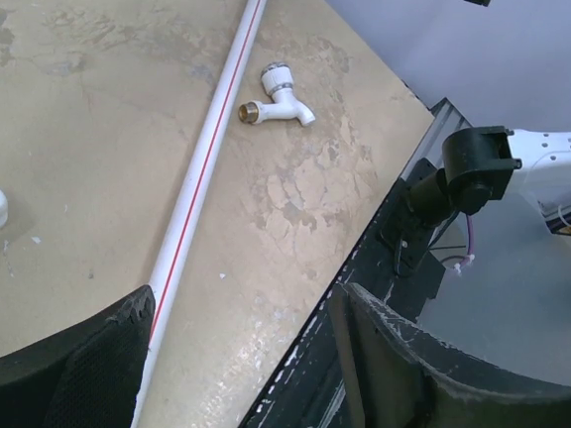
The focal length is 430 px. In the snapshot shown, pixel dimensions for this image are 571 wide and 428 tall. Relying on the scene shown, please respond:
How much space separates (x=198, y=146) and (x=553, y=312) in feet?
2.001

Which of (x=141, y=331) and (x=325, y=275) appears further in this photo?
(x=325, y=275)

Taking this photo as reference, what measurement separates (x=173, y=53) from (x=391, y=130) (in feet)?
1.140

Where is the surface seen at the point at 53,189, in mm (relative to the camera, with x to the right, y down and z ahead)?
(-202, -21, 363)

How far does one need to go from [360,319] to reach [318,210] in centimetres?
40.0

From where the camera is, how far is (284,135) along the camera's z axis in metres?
0.543

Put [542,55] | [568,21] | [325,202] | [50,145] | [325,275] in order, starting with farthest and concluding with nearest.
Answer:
[542,55]
[568,21]
[325,202]
[325,275]
[50,145]

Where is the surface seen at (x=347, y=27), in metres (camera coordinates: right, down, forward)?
(0.106, -0.322, 0.742)

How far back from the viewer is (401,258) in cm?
54.2

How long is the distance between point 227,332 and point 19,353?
32.0 centimetres

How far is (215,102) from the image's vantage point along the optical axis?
18.79 inches

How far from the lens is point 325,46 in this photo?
26.69 inches

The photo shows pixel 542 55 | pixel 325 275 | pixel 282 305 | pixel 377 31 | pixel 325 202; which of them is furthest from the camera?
pixel 377 31

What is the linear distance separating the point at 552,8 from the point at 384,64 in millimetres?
252

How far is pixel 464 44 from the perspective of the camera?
723 mm

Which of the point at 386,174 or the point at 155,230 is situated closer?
the point at 155,230

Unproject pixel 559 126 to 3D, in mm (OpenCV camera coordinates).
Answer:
(458, -147, 723)

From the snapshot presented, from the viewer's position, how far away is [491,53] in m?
0.709

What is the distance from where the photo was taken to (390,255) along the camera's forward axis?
54.2 cm

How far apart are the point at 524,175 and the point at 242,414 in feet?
1.273

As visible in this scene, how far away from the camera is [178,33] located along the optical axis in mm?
523

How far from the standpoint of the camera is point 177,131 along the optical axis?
46.0 cm

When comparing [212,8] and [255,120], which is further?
[212,8]
